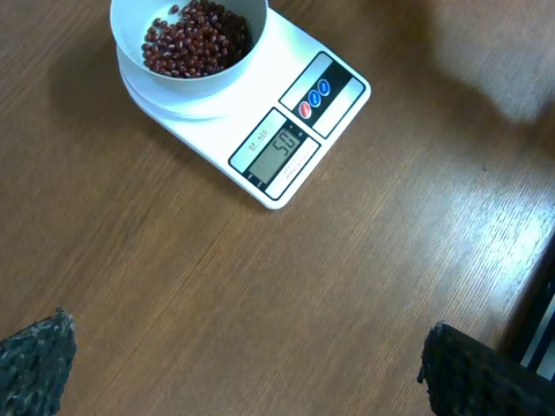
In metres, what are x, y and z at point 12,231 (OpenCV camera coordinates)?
(-0.236, 0.021, 0.317)

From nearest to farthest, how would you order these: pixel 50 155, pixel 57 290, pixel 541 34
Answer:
pixel 57 290, pixel 50 155, pixel 541 34

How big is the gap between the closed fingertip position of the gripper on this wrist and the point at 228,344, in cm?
23.4

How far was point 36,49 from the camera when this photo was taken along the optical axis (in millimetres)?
357

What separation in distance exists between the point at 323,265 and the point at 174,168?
161 millimetres

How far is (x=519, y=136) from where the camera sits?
375 mm

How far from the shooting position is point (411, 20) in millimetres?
394

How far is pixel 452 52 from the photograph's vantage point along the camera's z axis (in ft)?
1.28

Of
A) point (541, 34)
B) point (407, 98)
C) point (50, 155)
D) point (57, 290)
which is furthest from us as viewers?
point (541, 34)

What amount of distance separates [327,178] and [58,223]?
246 mm

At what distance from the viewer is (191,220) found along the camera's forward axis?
33.2cm

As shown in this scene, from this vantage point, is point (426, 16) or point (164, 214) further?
point (426, 16)

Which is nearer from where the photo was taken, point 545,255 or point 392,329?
point 392,329

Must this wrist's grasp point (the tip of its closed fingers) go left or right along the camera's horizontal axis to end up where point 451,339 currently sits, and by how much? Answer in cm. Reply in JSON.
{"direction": "right", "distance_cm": 4.8}

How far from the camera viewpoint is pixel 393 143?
14.27 inches

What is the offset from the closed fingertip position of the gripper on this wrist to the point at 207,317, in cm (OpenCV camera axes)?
(-5.3, 5.9, 22.0)

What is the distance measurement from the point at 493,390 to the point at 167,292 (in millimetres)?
280

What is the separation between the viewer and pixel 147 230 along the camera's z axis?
0.33 metres

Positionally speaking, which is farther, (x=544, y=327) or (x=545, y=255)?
(x=545, y=255)

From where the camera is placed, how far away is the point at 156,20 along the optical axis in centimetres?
32.3

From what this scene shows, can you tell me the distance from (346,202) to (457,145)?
0.407 feet

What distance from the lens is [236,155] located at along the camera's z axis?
1.066 ft

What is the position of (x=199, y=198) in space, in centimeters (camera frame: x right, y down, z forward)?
(-7.1, -0.9, 33.7)

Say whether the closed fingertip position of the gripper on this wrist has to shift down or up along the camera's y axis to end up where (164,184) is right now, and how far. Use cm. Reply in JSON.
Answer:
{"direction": "up", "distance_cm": 5.6}

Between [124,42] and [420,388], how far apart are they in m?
0.37

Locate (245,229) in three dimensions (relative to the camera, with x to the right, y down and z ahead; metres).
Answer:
(-0.029, 0.019, 0.334)

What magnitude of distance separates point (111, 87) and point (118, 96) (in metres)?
0.01
